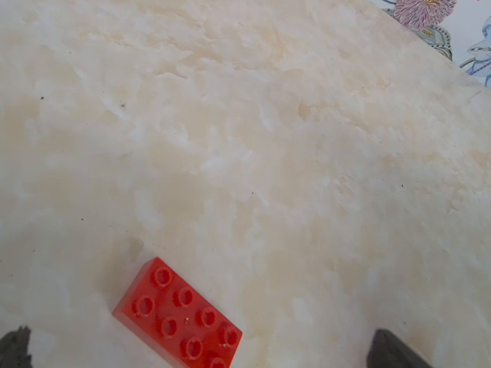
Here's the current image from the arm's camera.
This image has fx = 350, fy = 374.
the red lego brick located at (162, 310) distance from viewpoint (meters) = 0.178
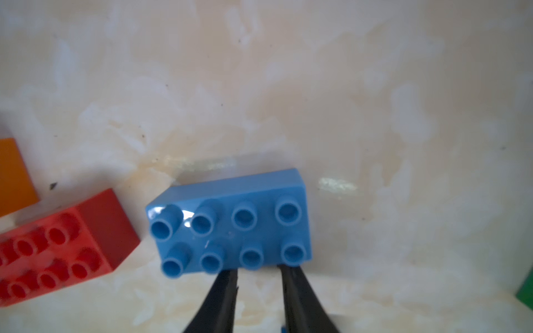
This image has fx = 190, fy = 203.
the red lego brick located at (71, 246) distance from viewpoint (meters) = 0.076
